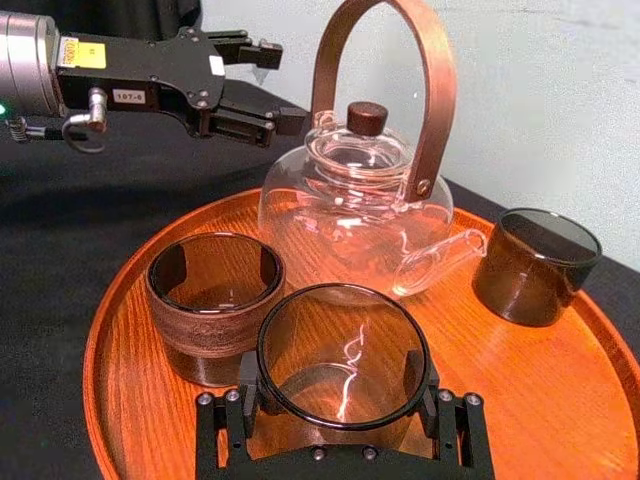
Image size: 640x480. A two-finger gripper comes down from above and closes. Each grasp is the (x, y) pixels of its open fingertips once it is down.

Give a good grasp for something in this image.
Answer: [[471, 243], [598, 295]]

